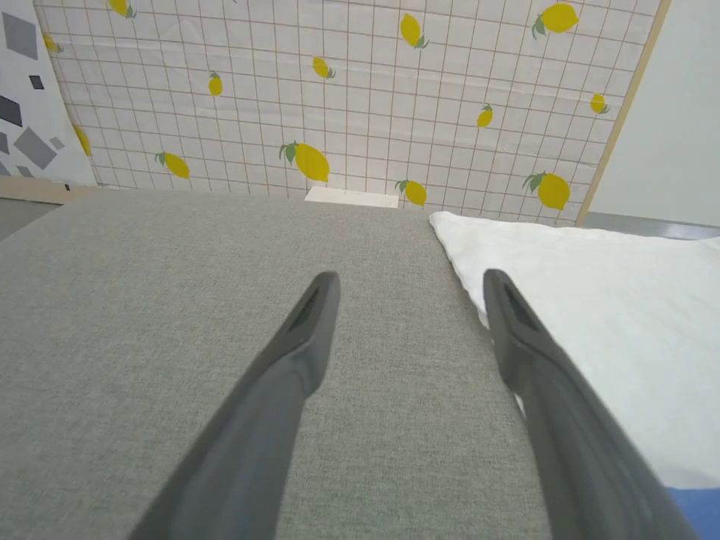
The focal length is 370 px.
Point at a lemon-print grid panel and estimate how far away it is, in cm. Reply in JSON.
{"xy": [370, 91], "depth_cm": 79.0}
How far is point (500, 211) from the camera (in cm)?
93.4
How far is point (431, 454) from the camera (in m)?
0.178
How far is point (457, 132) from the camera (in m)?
0.830
